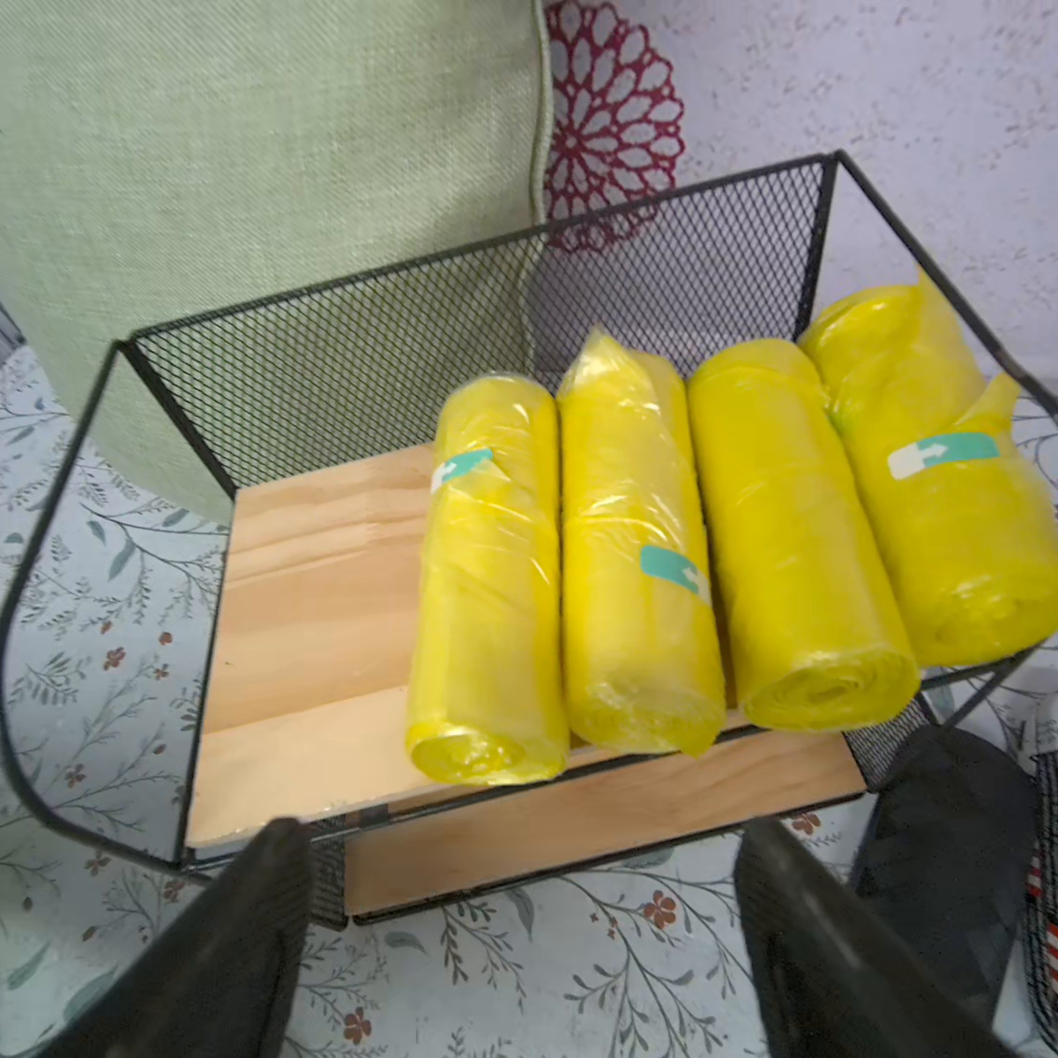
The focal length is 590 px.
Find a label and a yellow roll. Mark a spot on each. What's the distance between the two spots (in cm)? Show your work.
Label: pixel (467, 460), depth: about 21.4 cm
Yellow roll: pixel (485, 699), depth: about 16.5 cm
Difference across the image: about 6.7 cm
Depth difference = 21.4 - 16.5 = 4.9 cm
Distance = sqrt(difference across the image^2 + depth difference^2) = sqrt(6.7^2 + 4.9^2) = 8.3 cm
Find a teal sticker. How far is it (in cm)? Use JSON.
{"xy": [937, 450], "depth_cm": 18.4}
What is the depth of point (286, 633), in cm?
24.2
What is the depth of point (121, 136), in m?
0.256
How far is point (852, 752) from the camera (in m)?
0.331
